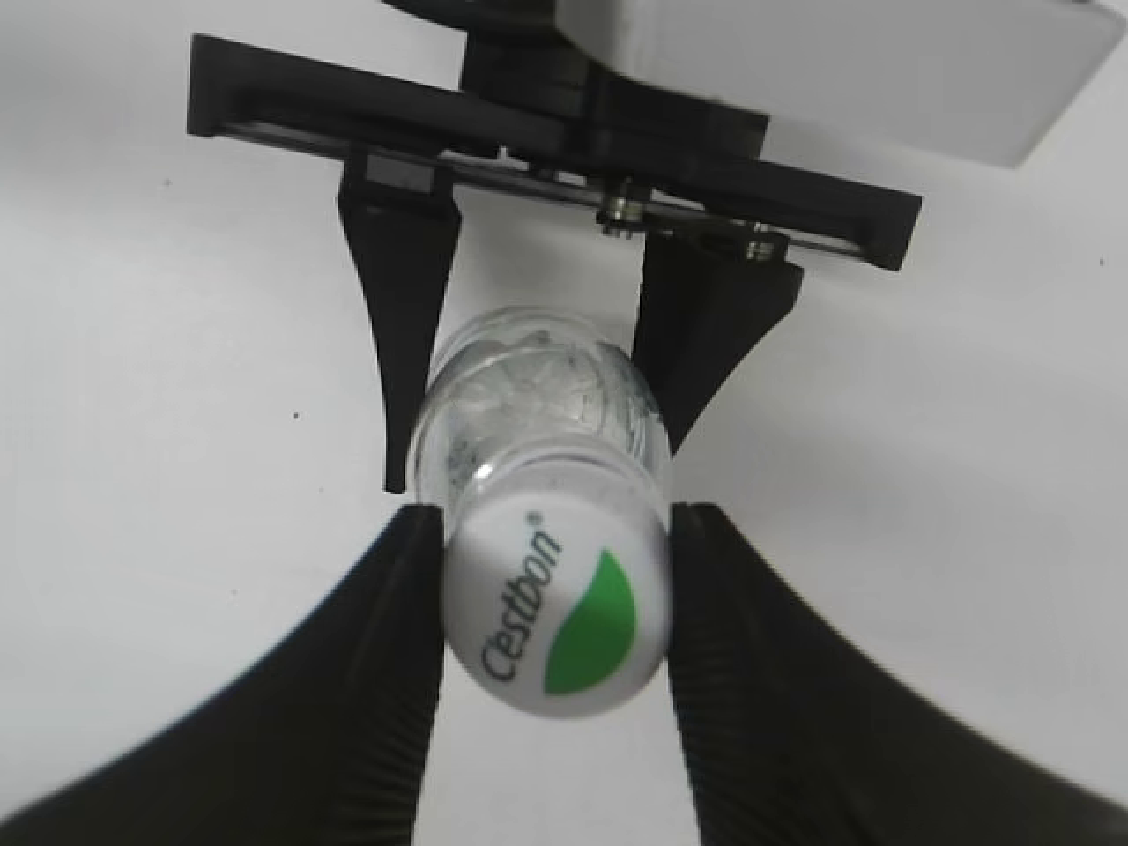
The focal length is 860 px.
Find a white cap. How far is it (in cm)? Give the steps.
Position in the image: (557, 600)
Edge pixels: (556, 460), (556, 716)
Apparent span = 716 - 460 = 256 px
True span: about 3.2 cm
Distance from the camera = focal length * true span / apparent span = 860 * 3.2 / 256 = 10.8 cm
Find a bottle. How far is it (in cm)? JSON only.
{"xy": [541, 445], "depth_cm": 12.1}
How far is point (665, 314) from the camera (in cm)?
21.0
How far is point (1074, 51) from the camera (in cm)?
9.9
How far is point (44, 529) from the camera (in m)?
0.274
